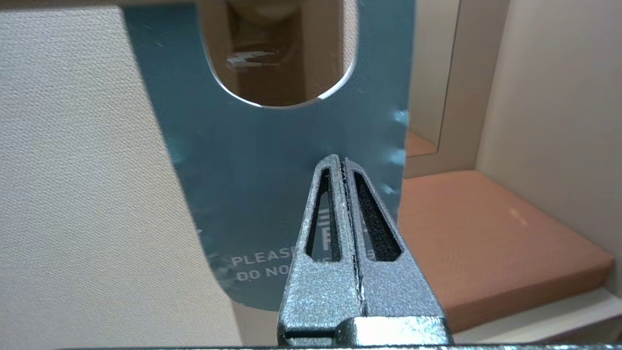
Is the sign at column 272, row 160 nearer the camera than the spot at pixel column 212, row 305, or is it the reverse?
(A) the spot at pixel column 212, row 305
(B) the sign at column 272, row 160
(B)
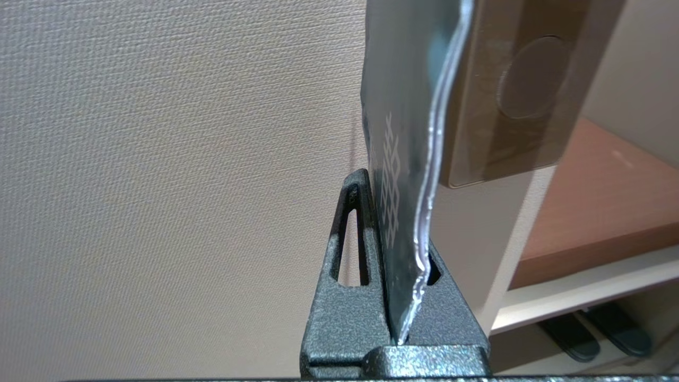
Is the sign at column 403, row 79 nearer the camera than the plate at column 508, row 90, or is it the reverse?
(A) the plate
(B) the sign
(B)
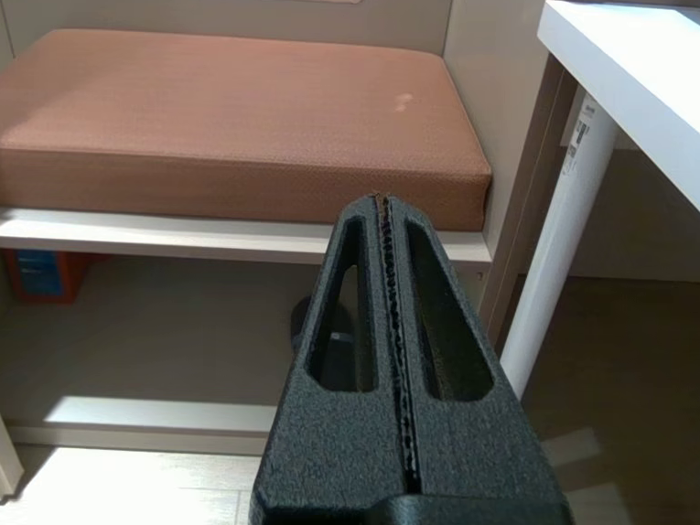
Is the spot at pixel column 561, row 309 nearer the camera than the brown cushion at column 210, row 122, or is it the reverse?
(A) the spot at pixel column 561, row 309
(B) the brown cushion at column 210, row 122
(B)
